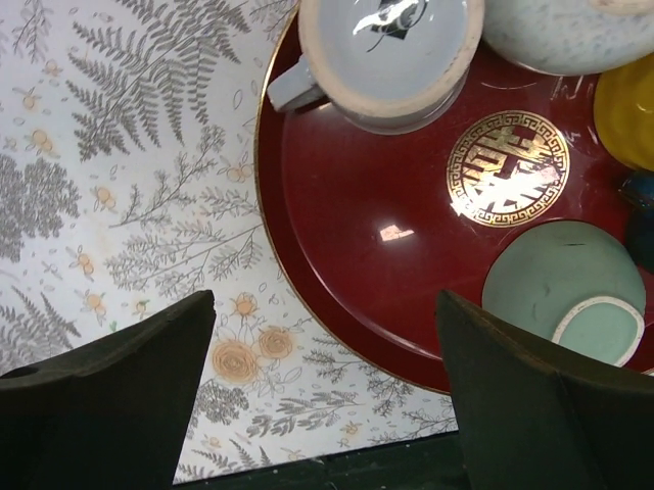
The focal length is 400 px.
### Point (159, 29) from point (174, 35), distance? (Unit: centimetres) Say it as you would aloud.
one centimetre

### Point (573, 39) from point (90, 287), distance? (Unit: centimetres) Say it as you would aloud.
thirty-five centimetres

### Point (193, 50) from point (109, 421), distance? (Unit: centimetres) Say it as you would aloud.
twenty-four centimetres

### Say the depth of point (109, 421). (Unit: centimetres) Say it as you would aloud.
eight centimetres

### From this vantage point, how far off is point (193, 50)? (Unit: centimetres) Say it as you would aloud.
twenty-five centimetres

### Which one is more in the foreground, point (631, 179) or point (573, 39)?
point (573, 39)

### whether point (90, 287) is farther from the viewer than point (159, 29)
yes

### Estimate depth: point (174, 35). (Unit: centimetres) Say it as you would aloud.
twenty-five centimetres

